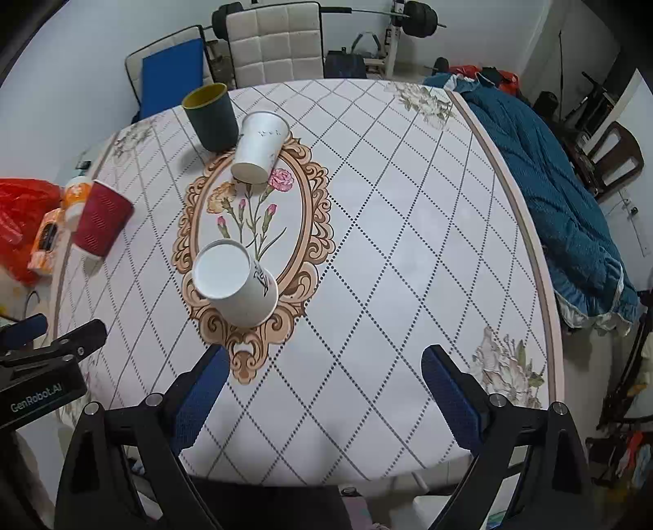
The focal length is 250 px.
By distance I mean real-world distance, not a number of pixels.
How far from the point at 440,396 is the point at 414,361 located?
177 millimetres

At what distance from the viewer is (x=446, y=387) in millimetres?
88

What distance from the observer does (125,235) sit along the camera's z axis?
1.046 feet

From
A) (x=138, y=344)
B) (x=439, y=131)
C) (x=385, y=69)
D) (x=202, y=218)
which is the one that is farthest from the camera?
(x=385, y=69)

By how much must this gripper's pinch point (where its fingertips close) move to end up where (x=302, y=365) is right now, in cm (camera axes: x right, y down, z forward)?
(-2.5, 5.9, 12.7)

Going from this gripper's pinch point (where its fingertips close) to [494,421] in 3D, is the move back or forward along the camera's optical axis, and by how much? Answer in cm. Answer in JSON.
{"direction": "back", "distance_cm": 7.1}

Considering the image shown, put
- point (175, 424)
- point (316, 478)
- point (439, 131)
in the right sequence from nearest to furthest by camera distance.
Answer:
point (175, 424), point (316, 478), point (439, 131)

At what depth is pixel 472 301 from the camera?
10.90 inches

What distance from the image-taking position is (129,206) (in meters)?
0.326

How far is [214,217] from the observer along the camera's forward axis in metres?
0.322

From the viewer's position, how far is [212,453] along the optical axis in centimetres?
21.9

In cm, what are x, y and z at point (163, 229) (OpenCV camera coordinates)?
(-24.3, -7.1, 31.9)

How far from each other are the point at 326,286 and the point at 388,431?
181 millimetres

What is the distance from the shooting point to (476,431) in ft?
0.198

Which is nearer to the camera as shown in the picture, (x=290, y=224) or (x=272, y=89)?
(x=290, y=224)

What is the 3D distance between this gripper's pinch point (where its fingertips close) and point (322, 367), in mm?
140

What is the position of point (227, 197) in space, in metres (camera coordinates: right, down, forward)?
(-0.140, -0.114, 0.332)

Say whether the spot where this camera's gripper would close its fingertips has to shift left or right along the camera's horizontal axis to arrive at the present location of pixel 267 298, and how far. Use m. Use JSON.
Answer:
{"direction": "left", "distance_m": 0.061}

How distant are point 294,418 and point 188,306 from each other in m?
0.183

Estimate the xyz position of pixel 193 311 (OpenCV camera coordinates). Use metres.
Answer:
(-0.160, 0.043, 0.276)

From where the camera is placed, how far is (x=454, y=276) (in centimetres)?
28.6

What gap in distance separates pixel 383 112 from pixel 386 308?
0.374 meters

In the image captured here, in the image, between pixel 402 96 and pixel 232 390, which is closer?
pixel 232 390

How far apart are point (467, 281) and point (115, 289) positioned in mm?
498

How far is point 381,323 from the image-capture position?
270 millimetres

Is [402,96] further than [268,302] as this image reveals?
Yes

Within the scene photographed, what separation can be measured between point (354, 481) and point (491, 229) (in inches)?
14.96
